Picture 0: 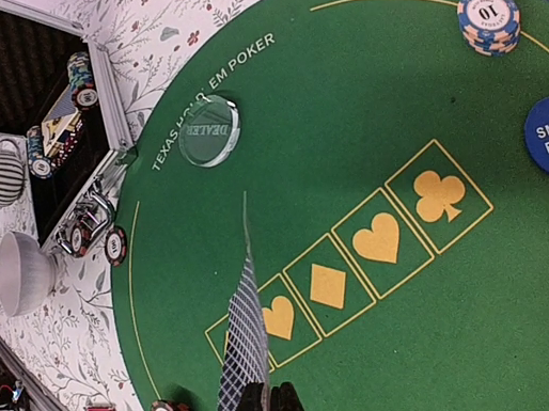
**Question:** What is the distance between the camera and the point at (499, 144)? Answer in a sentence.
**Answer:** The depth of the point at (499, 144) is 183 mm.

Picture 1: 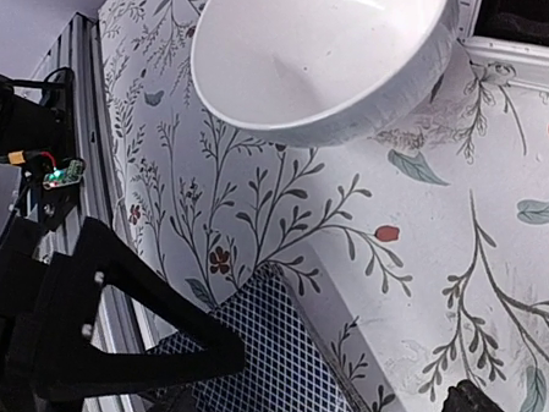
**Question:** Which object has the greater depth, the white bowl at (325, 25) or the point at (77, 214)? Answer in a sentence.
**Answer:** Between the white bowl at (325, 25) and the point at (77, 214), the one lying at greater depth is the point at (77, 214).

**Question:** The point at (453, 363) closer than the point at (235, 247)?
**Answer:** yes

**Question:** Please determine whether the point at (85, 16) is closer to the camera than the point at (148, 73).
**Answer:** no

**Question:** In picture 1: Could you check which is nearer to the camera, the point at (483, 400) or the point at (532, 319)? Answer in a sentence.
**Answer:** Of the point at (483, 400) and the point at (532, 319), the lower depth value goes to the point at (483, 400).

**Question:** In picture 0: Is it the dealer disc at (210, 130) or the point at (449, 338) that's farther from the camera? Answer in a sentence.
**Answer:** Of the dealer disc at (210, 130) and the point at (449, 338), the camera is farther from the dealer disc at (210, 130).

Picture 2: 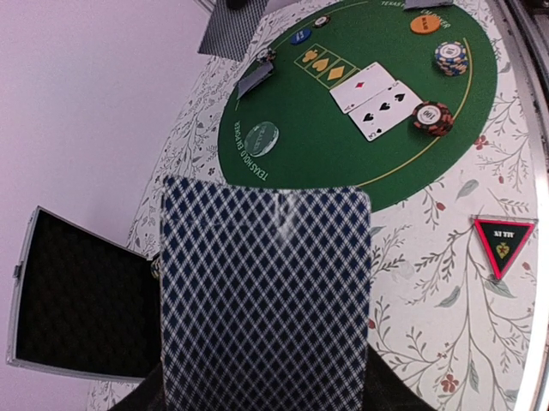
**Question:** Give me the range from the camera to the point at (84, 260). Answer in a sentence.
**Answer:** The scene depth at the point at (84, 260) is 338 mm.

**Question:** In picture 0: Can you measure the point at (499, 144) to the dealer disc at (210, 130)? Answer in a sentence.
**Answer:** The distance of the point at (499, 144) from the dealer disc at (210, 130) is about 213 mm.

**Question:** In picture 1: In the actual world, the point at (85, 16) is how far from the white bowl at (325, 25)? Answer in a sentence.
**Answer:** The real-world distance between the point at (85, 16) and the white bowl at (325, 25) is approximately 452 mm.

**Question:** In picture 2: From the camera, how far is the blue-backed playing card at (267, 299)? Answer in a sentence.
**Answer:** Relative to the camera, the blue-backed playing card at (267, 299) sits at a depth of 69 mm.

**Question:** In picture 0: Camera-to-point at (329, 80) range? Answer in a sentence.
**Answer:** Along the camera's viewing axis, the point at (329, 80) is 246 mm out.

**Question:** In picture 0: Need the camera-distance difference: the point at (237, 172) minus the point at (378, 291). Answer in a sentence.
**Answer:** The depth of the point at (237, 172) minus the depth of the point at (378, 291) comes out to 66 mm.

